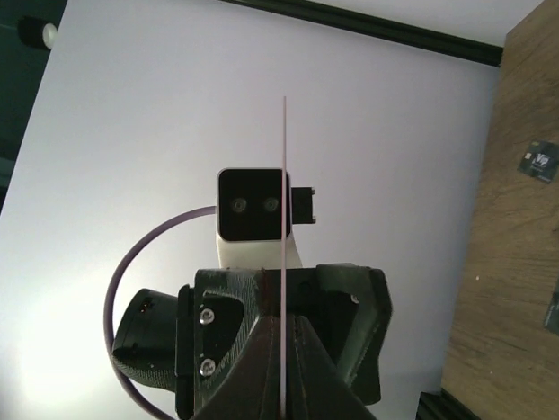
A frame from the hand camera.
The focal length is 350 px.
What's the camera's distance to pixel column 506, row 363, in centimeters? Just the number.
49
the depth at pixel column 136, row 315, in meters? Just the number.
0.24
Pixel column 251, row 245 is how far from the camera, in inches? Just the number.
8
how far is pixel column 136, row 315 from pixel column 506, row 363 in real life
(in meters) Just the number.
0.51
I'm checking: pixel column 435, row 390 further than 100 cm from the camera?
no
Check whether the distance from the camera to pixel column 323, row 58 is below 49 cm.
no
